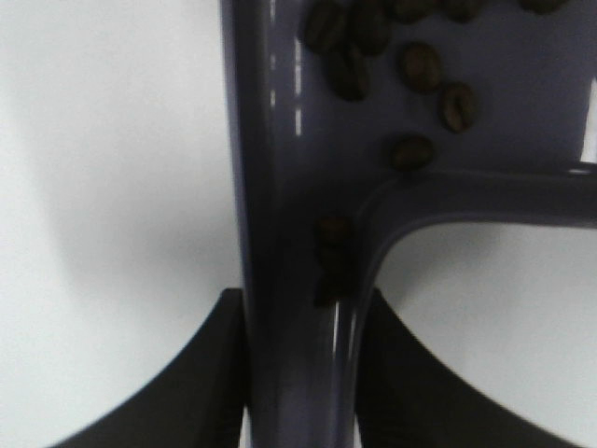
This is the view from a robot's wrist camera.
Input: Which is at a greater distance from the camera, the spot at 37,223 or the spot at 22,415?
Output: spot at 22,415
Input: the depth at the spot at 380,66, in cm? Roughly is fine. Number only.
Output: 10
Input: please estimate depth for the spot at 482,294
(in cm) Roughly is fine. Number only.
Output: 12
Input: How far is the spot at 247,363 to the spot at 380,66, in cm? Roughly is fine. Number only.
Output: 7
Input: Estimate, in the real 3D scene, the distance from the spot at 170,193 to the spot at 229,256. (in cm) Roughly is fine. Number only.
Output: 2
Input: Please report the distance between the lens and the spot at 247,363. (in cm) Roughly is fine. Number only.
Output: 11
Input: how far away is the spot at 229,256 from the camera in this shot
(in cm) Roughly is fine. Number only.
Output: 13
